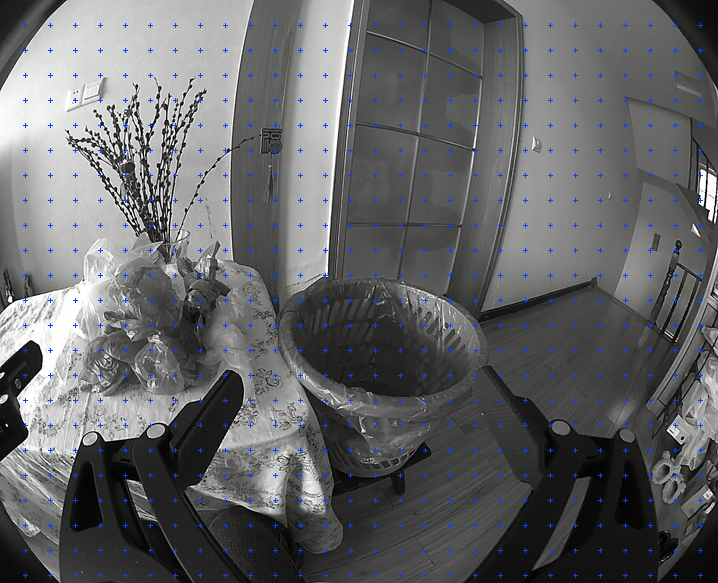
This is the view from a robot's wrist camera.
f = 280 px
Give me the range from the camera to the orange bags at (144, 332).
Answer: 222 millimetres.
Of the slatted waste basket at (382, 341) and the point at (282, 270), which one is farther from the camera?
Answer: The point at (282, 270).
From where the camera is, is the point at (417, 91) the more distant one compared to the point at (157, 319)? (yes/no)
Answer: Yes.
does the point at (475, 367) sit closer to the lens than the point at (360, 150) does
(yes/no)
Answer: Yes.
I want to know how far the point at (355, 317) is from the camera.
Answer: 486 millimetres.
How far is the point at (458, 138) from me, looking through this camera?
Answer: 1367 millimetres.
